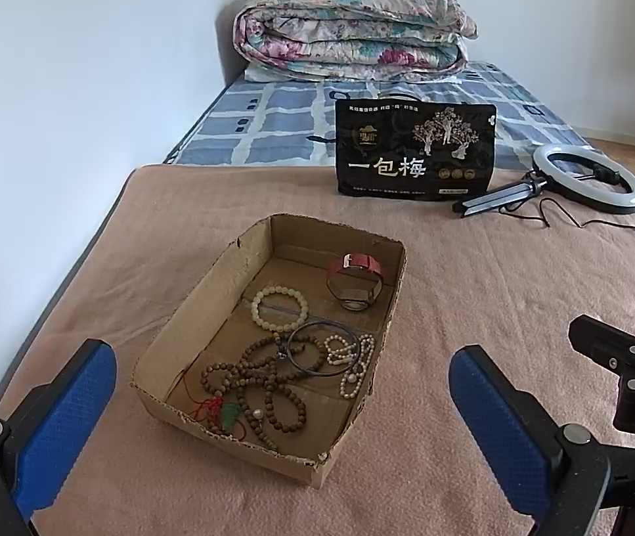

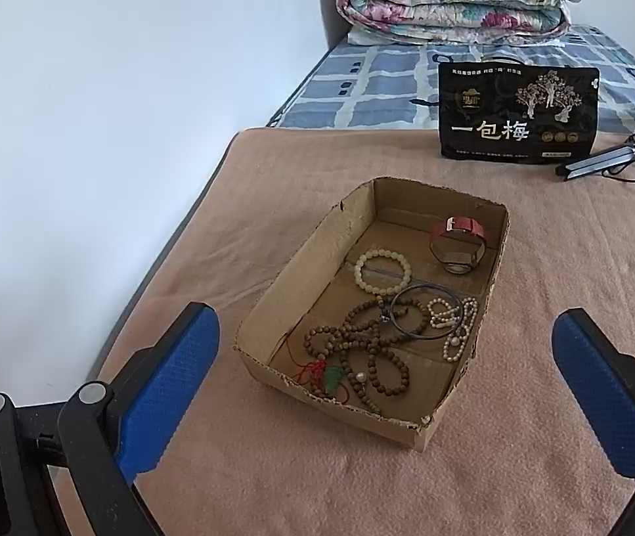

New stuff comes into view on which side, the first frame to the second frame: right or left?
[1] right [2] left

[2] left

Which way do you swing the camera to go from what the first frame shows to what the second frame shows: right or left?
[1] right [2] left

[2] left

